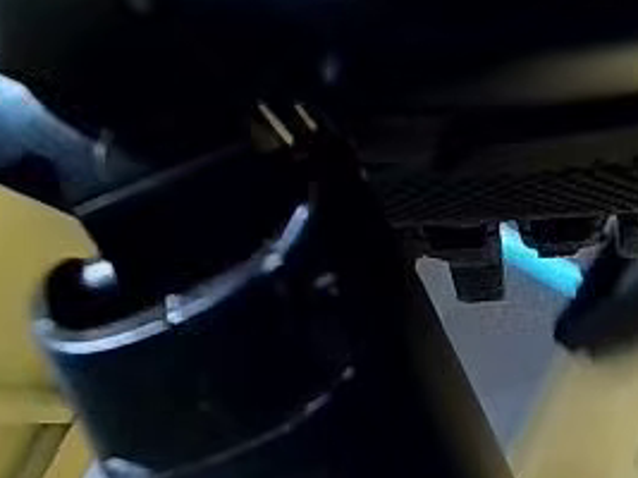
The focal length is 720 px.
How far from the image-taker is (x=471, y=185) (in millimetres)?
69

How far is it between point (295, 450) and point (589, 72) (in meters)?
0.037

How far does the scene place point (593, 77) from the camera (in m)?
0.054

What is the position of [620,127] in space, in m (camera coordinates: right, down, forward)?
(0.024, -0.009, 0.058)

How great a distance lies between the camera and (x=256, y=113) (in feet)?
0.198

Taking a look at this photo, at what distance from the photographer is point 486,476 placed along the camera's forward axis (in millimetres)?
61

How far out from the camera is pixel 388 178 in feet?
0.222

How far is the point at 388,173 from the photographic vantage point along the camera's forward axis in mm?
67

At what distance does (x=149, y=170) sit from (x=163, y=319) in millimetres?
12

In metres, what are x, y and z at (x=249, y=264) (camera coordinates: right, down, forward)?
(-0.005, 0.002, 0.059)

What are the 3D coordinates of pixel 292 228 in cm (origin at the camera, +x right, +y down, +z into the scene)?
(-0.2, -0.1, 5.7)

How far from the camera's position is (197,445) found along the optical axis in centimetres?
5.9

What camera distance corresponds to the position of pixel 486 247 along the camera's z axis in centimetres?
10.5

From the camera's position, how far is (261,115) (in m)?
0.060
